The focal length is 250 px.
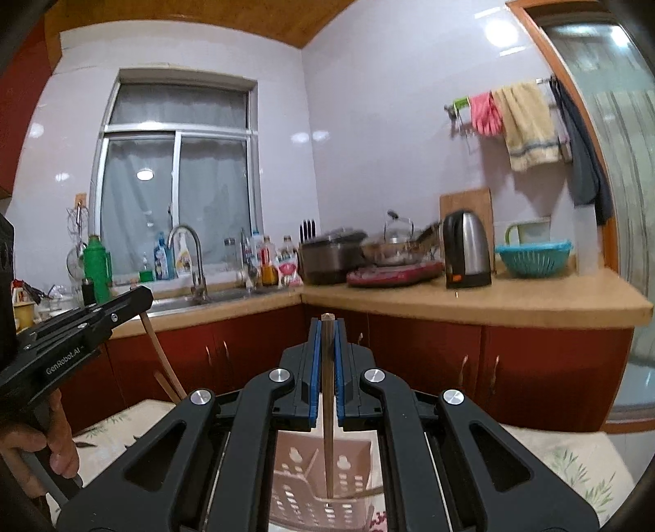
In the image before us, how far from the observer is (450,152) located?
3.271ft

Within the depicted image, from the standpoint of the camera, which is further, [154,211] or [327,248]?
[154,211]

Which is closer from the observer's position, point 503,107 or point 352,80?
point 503,107

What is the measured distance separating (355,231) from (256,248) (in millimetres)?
578

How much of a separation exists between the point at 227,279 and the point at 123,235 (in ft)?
2.535

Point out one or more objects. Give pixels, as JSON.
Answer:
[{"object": "leaf-patterned cloth", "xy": [573, 463]}]

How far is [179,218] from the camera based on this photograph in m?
1.388

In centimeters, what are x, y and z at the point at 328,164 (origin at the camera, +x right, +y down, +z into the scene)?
(0.1, -69.6, 168.6)

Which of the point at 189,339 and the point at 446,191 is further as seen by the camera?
the point at 446,191

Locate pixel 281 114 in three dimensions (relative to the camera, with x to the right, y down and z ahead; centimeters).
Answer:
(-35.4, -113.4, 165.8)

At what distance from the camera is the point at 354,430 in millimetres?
68

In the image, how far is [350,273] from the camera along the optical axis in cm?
100.9

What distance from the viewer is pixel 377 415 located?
6.6cm

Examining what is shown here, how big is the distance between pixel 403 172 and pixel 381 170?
0.505 feet

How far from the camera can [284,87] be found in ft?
5.505

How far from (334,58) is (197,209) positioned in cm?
152.9

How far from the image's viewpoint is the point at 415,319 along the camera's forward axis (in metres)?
0.607

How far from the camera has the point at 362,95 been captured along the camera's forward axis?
1341 mm
